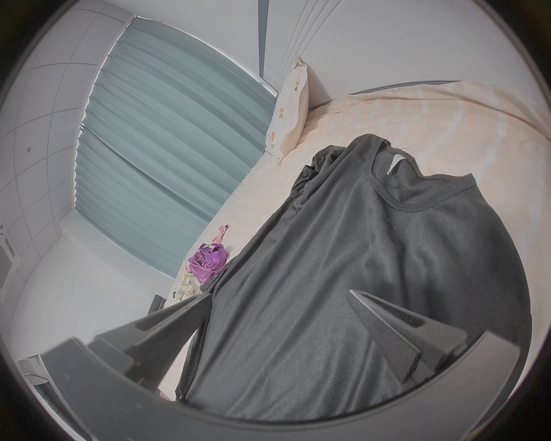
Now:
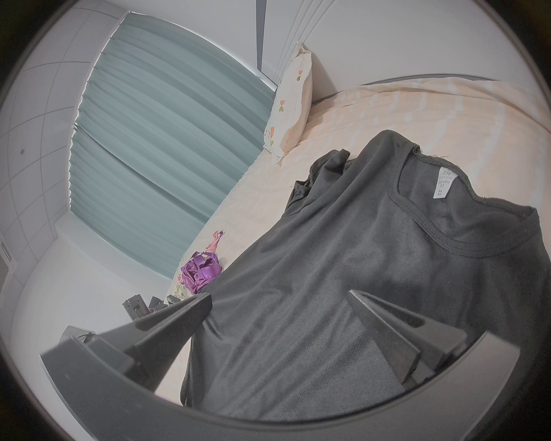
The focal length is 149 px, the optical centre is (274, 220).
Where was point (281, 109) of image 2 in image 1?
[281, 116]
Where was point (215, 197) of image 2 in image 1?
[219, 196]
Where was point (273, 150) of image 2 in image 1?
[274, 152]
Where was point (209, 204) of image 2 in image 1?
[213, 204]
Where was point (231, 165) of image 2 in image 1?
[234, 166]
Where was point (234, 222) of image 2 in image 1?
[239, 216]
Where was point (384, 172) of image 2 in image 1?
[354, 166]
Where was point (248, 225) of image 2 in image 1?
[252, 216]
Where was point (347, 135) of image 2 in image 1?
[335, 139]
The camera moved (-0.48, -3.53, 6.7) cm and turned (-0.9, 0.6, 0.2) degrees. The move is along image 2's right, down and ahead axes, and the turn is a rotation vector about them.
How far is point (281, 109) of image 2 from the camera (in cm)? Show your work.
Same point in image 1: (281, 116)
Lens distortion: too large to triangulate
Depth ≈ 46.2 cm
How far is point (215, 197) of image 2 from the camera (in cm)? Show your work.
Same point in image 1: (219, 196)
Lens distortion: small
Corrected for the turn = (219, 196) rotated by (0.9, -0.6, -0.2) degrees = (217, 194)
Shift in y = 194 − 197 = -3 px, too small to triangulate
Depth ≈ 163.9 cm
